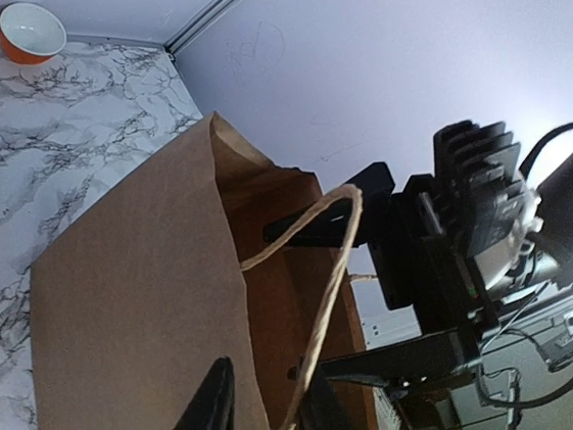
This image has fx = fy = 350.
the pale twine handle at (279, 243) fingertip range	9.8 cm
